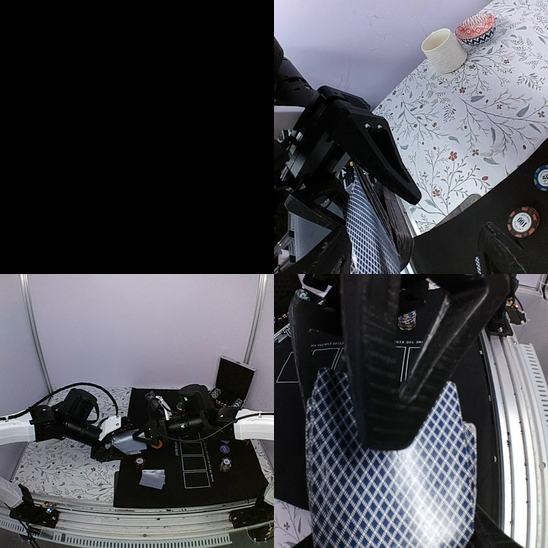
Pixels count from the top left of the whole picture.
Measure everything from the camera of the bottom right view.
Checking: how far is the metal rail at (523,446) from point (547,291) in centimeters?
62.8 centimetres
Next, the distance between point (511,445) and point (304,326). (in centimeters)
32.2 centimetres
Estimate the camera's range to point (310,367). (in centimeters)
9.8 centimetres
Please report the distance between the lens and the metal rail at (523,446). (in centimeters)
29.1 centimetres
